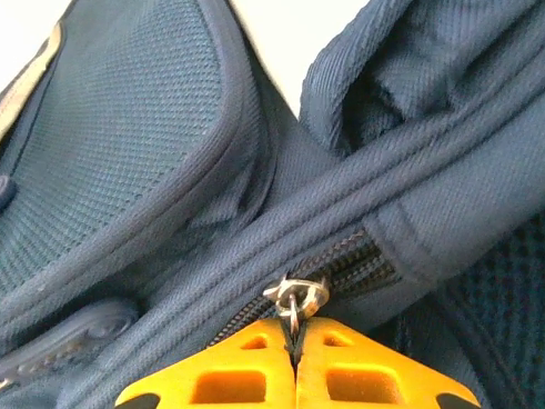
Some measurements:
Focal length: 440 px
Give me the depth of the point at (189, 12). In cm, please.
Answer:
12.2 cm
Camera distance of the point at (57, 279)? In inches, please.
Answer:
4.0 in
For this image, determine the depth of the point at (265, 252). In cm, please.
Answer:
8.7 cm
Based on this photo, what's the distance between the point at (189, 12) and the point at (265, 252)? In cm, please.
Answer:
7.6 cm
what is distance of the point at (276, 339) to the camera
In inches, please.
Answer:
3.2 in
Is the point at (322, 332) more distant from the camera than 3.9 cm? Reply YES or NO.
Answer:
YES
